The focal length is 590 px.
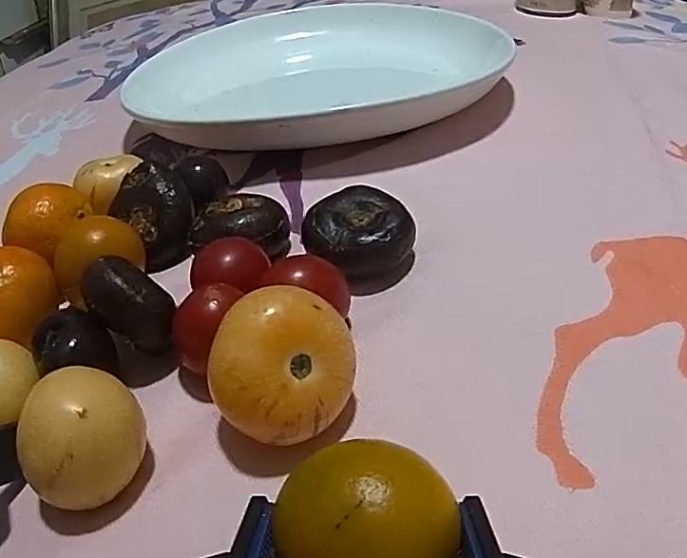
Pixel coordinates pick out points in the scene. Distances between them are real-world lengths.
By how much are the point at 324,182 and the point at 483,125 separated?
4.18 inches

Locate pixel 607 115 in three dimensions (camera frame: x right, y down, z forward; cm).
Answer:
(16.2, -10.7, 33.1)

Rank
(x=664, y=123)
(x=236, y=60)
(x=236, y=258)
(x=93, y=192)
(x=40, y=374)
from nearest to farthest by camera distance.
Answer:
(x=40, y=374) → (x=236, y=258) → (x=93, y=192) → (x=664, y=123) → (x=236, y=60)

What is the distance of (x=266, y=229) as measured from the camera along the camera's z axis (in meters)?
0.233

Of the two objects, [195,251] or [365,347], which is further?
[195,251]

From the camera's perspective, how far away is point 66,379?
0.150 metres

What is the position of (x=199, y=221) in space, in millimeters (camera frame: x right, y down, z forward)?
(-60, -25, 241)

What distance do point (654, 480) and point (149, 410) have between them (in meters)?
0.159

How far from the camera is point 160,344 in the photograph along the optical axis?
189 millimetres

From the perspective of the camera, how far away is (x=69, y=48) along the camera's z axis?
68.7cm

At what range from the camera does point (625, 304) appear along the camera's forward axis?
7.80 inches

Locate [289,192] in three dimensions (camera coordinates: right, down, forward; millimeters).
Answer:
(-26, -42, 282)

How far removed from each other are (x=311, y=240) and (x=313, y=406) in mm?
83

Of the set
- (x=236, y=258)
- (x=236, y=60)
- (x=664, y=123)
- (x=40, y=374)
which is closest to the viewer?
(x=40, y=374)

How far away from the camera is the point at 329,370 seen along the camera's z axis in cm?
16.0

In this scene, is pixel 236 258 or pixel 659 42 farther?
pixel 659 42

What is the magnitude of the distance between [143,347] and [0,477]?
0.065 m

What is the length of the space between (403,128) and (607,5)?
0.407 m

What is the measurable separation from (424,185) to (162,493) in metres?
0.184

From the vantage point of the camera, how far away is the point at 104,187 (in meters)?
0.266

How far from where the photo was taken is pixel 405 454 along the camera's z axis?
107 millimetres

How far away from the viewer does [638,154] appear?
28.8cm

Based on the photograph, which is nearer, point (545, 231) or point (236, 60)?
point (545, 231)
